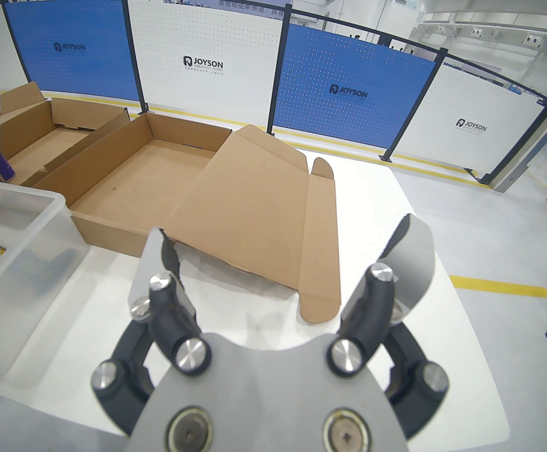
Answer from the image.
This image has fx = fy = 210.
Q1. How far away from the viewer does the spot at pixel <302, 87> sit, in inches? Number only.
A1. 80.9

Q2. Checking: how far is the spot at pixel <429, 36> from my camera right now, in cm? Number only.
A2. 205.2

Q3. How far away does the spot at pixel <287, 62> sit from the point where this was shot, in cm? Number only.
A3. 191.5

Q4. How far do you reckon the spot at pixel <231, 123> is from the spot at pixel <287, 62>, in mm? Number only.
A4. 861

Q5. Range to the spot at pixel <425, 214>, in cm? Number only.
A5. 175.5

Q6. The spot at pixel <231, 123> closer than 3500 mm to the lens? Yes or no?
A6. Yes.

